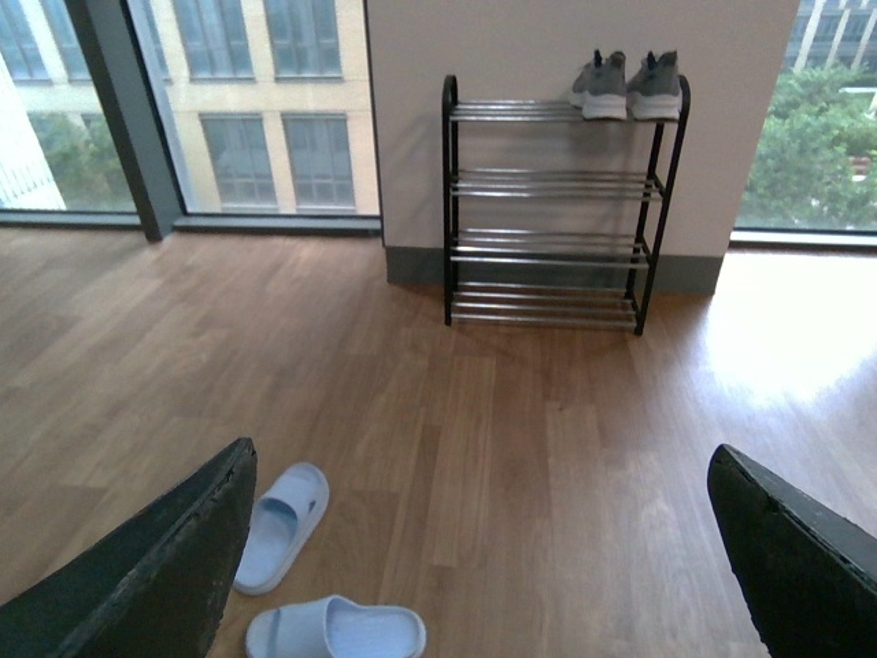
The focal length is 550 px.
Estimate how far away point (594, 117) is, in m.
1.083
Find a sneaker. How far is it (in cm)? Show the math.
Pixel: (598, 92)
Opposite edges: (573, 84), (624, 84)
Span in pixels = 624 - 573 = 51 px
True span: about 10.7 cm
Distance = focal length * true span / span in pixels = 550 * 10.7 / 51 = 115.4 cm
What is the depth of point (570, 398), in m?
1.074
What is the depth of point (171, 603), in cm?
7.3
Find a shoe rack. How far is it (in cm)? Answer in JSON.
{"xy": [480, 254], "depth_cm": 141.3}
